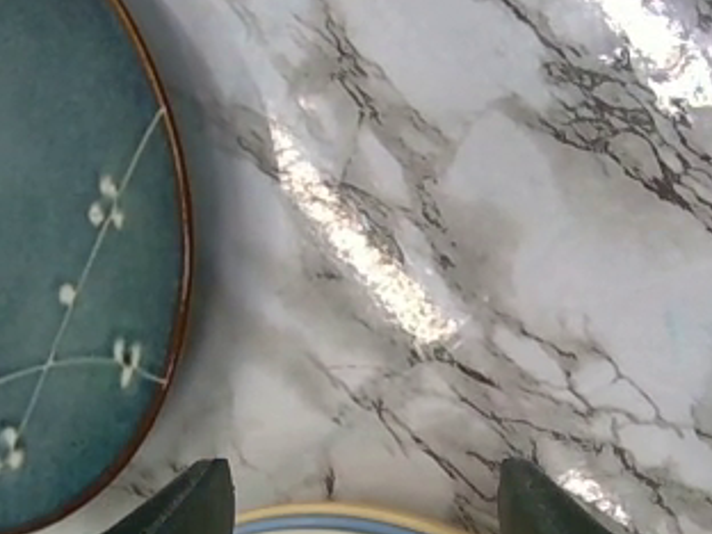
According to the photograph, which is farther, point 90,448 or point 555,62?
point 90,448

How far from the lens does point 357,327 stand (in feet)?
0.864

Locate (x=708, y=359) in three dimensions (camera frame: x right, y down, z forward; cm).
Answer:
(9.1, 2.4, 22.5)

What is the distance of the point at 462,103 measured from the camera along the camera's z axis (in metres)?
0.245

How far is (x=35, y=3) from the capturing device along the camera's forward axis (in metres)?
0.276

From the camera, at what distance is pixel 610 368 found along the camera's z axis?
9.26 inches

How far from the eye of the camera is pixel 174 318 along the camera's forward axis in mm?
257

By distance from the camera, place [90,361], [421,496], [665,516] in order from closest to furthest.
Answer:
[665,516] < [421,496] < [90,361]

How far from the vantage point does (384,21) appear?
25.2 cm

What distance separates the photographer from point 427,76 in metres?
0.248

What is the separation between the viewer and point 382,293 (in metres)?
0.259

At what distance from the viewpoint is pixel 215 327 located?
28.2 cm

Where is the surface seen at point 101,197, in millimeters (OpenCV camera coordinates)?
(-77, -21, 280)

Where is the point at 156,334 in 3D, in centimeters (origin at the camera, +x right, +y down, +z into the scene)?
(-5.8, 2.0, 26.4)

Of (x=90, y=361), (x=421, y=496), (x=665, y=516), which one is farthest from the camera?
(x=90, y=361)

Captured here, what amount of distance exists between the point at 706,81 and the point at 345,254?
10.7 cm

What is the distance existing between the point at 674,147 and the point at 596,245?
0.031 m

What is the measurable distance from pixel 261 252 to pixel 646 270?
0.369ft

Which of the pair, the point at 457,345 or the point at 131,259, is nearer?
the point at 457,345

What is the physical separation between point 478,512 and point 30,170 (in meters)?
0.176

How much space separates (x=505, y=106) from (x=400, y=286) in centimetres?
5.7

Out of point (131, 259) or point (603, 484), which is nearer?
point (603, 484)

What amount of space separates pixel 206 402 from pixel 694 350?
150 millimetres
